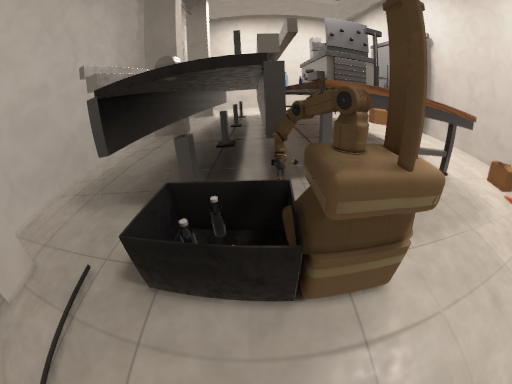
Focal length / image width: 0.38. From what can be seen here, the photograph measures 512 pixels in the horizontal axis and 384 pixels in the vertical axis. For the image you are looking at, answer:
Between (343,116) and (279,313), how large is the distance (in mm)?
685

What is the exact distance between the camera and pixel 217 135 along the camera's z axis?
330.1cm

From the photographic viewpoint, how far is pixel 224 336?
0.537 metres

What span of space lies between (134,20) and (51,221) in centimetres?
418.1

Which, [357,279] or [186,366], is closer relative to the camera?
[186,366]

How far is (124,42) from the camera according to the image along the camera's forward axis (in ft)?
7.895

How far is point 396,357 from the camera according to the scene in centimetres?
36.6

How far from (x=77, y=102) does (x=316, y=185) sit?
315.5 cm

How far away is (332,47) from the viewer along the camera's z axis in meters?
2.274

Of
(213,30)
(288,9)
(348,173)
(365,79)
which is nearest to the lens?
(348,173)

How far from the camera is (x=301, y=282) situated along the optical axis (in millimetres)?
674

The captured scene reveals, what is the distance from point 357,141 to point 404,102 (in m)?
0.221

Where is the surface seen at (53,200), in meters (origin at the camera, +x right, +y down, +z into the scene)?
(-2.427, 0.102, 1.459)

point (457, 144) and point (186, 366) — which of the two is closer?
point (186, 366)

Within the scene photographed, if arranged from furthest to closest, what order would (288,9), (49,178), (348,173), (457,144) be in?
1. (288,9)
2. (457,144)
3. (49,178)
4. (348,173)

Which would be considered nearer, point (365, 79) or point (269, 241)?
point (269, 241)

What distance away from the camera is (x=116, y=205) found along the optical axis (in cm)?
133.8

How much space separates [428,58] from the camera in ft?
9.609

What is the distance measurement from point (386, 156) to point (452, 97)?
17.264ft

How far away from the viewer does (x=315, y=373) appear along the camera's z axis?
39.7cm

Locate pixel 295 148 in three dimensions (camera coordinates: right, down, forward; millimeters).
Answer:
(488, -537, 2358)

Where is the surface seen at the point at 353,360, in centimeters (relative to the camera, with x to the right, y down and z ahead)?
(31.1, 53.8, 40.8)

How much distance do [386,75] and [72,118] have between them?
813.6 centimetres
